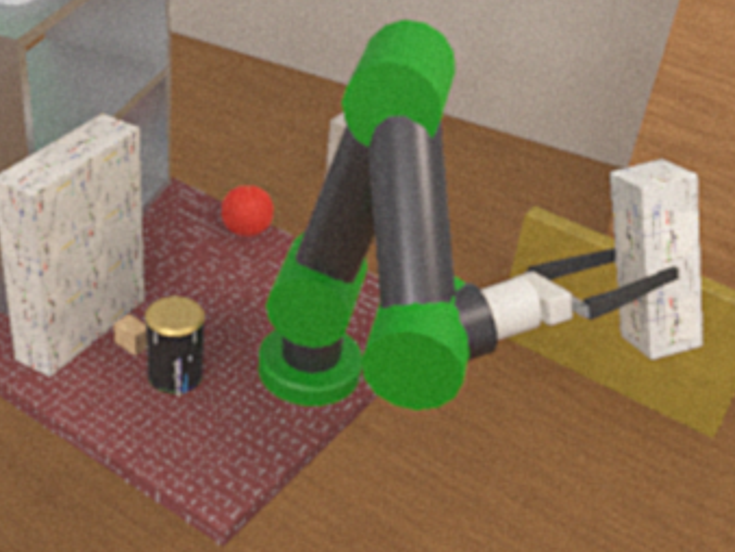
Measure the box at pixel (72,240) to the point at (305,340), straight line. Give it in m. 0.31 m
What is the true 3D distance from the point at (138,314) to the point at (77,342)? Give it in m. 0.12 m
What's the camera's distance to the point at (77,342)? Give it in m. 1.36 m
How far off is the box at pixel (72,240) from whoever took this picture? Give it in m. 1.27 m
